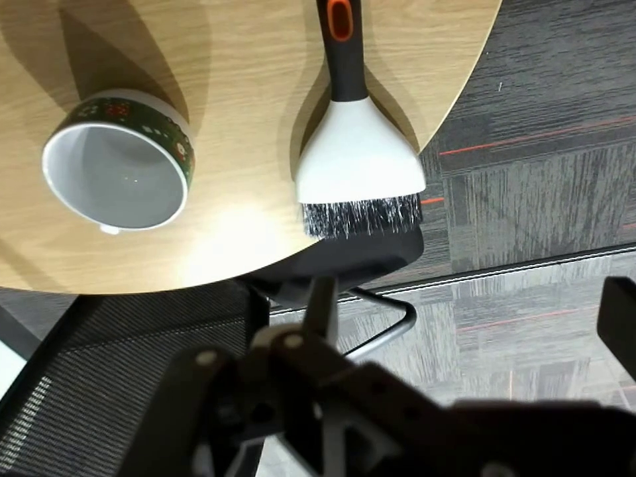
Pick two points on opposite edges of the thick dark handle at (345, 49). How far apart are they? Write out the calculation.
True size ≈ 3.3 cm
Opposite edges: (325, 51), (362, 48)
Size in pixels = √((362 − 325)² + (51 − 48)²) = 37 px
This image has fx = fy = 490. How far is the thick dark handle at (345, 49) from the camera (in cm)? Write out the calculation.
Distance from the camera = focal length × true size ÷ size in pixels = 490 × 3.3 ÷ 37 = 43.7 cm
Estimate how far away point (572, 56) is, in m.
1.290
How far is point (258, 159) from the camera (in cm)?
53.7
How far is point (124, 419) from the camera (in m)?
0.758
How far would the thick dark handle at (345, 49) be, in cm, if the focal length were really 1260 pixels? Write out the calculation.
Distance from the camera = focal length × true size ÷ size in pixels = 1260 × 3.3 ÷ 37 = 112.4 cm
